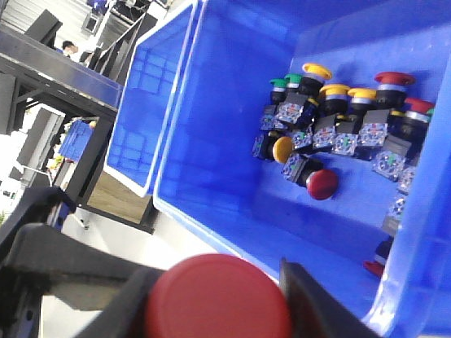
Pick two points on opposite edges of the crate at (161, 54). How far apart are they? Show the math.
True size ≈ 31.9 cm
Edge pixels: (126, 185), (171, 18)
Size in the image = √((171 − 126)² + (185 − 18)²) = 173 px
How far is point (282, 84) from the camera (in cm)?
58.4
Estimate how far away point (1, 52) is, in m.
0.895
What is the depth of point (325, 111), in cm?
49.1
